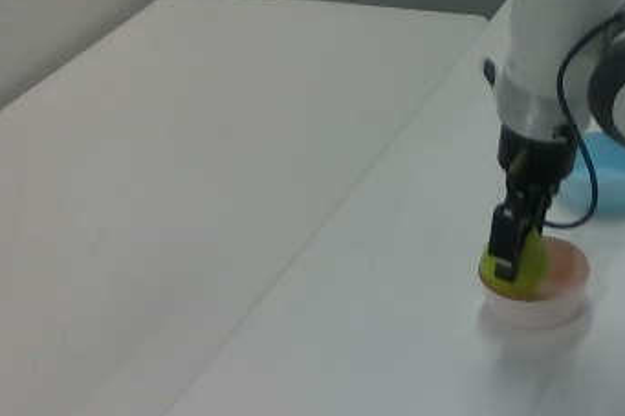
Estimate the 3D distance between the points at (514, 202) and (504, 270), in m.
0.083
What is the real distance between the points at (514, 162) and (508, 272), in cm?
12.3
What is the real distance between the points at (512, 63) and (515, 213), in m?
0.143
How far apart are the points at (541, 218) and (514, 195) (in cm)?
10.7
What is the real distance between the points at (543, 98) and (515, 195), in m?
0.118
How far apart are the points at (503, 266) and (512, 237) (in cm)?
6.1
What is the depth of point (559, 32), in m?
0.919
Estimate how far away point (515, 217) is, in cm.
102.8
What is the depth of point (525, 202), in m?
1.045
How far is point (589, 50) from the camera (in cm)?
93.8
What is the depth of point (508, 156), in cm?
103.0
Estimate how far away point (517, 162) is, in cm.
102.5
